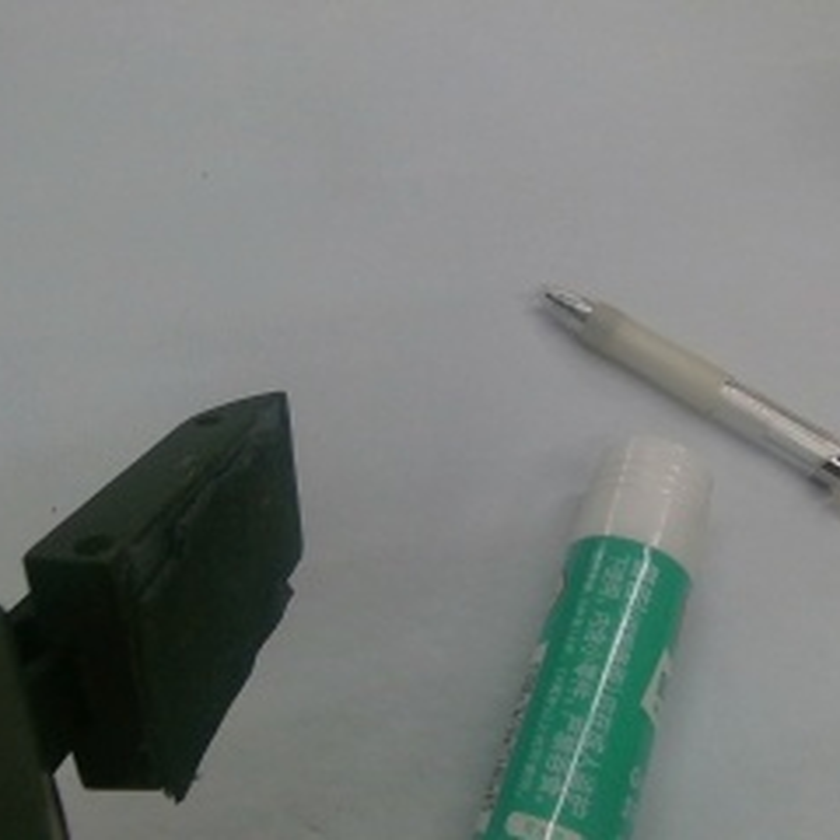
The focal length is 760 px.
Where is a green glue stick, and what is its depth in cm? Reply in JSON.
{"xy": [600, 659], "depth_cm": 12.9}
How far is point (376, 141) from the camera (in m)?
0.23
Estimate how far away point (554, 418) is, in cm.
18.5
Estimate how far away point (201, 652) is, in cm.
7.3
